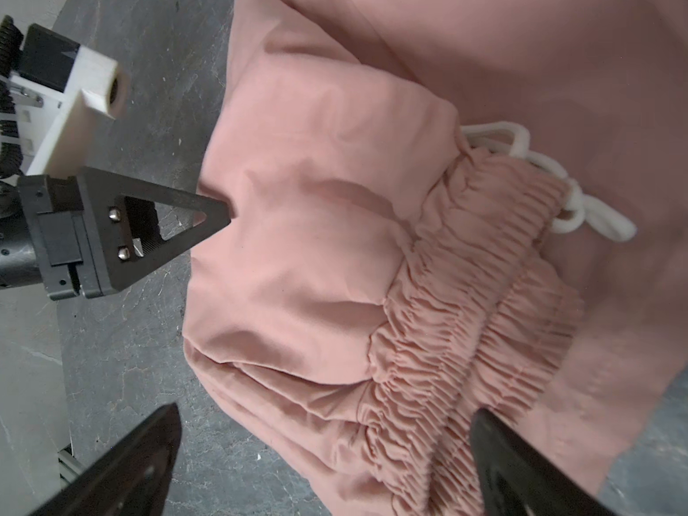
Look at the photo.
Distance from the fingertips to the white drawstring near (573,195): 12.6 centimeters.
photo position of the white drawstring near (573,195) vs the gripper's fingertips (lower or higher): Higher.
